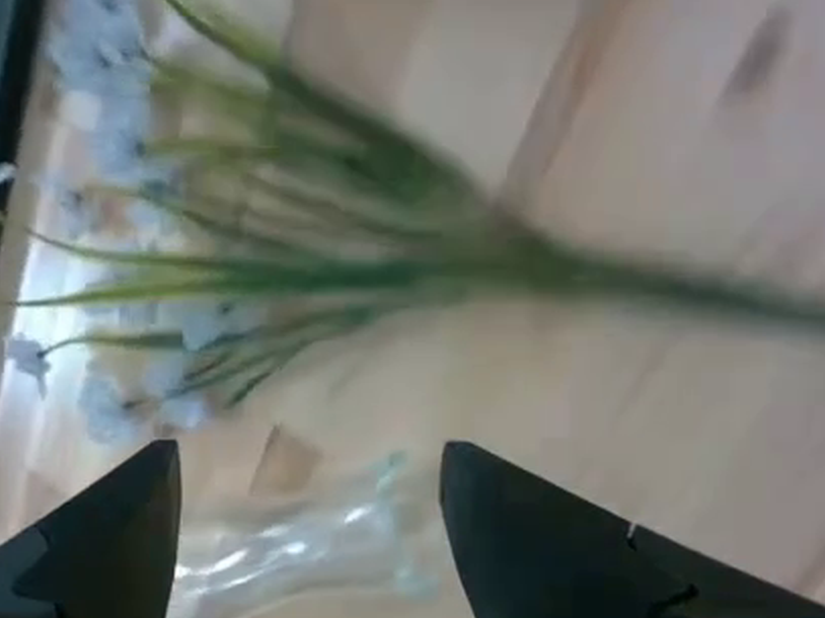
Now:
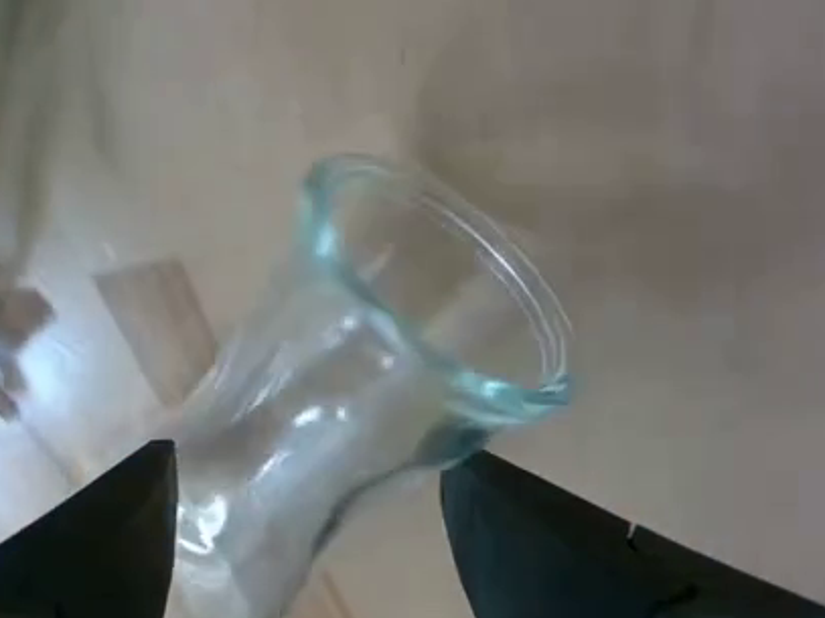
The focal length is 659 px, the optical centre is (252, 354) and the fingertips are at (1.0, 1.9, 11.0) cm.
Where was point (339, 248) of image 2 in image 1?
[389, 483]
